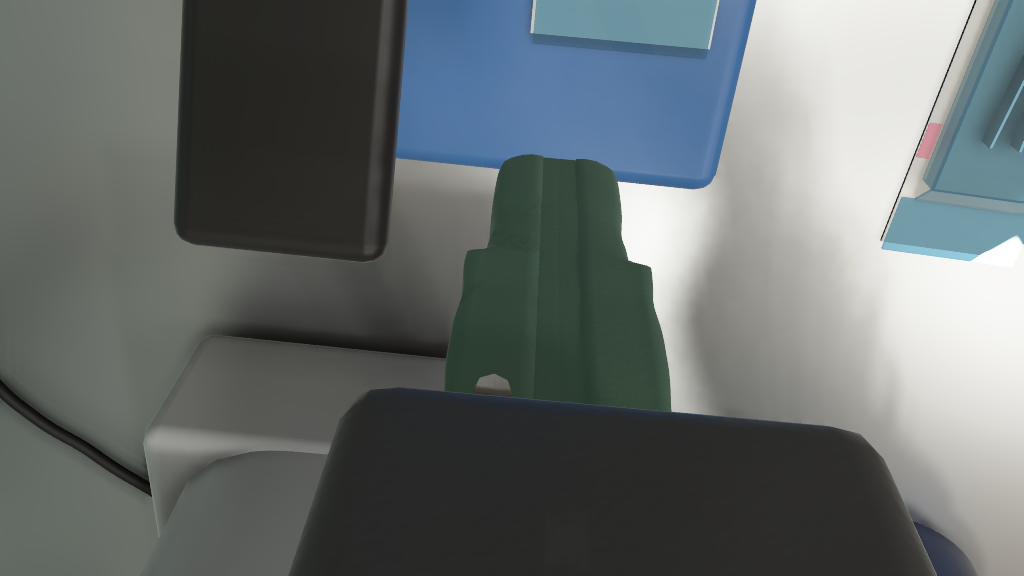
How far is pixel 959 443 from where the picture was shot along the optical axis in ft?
1.458

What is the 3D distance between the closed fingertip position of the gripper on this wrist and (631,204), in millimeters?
222

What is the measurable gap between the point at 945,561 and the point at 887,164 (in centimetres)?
21.9

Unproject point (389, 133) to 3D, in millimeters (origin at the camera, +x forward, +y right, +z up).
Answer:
(193, -27, 34)

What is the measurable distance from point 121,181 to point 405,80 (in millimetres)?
159

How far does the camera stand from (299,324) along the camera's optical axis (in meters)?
0.425

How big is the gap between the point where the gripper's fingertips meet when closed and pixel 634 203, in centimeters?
22.2

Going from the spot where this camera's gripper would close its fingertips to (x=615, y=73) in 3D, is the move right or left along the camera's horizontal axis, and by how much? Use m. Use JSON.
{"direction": "right", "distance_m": 0.027}

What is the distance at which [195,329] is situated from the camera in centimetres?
43.0

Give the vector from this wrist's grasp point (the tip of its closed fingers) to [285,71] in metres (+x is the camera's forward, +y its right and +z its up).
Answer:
(0.022, -0.056, 0.029)

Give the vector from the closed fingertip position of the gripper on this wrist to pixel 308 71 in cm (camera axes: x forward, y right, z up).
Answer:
(2.2, -5.1, 2.9)

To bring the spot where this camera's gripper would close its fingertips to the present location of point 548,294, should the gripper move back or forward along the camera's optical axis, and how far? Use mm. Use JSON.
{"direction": "back", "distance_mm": 45}

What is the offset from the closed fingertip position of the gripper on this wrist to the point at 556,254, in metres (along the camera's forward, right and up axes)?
(-0.036, -0.001, -0.012)

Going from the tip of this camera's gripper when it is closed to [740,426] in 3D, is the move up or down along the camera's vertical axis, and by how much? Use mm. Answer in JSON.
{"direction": "down", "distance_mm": 25}

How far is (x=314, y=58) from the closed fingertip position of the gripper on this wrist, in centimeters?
6.3

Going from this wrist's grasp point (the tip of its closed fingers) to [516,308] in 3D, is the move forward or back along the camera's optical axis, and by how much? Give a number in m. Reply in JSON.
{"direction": "back", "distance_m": 0.051}

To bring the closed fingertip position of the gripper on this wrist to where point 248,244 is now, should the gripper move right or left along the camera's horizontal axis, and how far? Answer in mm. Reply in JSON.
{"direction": "left", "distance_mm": 66}

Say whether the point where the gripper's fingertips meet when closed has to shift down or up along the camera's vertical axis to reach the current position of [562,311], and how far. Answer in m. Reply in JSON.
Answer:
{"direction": "down", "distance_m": 0.020}

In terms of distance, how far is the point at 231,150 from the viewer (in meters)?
0.192

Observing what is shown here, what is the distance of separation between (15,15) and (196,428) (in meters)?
0.179
